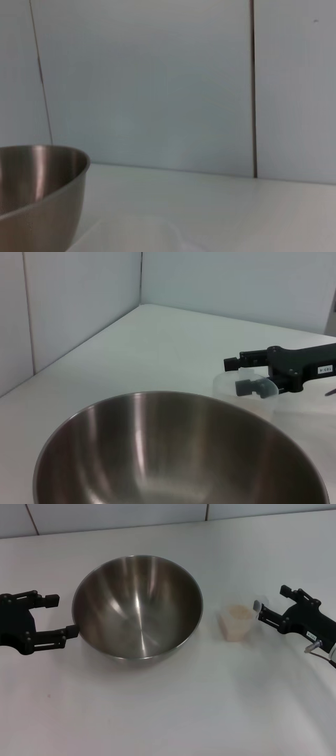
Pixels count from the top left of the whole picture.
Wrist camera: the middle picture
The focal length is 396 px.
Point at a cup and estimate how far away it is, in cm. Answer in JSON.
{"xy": [250, 395], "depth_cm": 46.9}
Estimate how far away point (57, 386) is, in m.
0.596
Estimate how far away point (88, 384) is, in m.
0.602
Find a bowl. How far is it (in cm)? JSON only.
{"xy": [182, 458], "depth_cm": 42.2}
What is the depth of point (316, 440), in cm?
49.4
